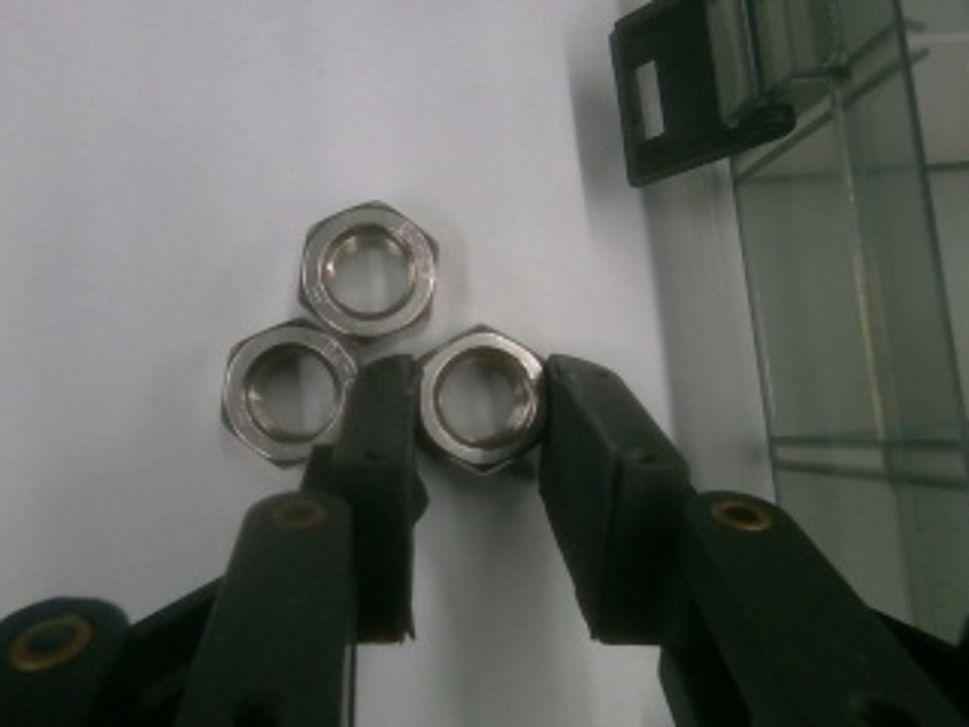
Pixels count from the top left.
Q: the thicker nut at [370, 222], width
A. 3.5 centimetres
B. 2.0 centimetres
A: B. 2.0 centimetres
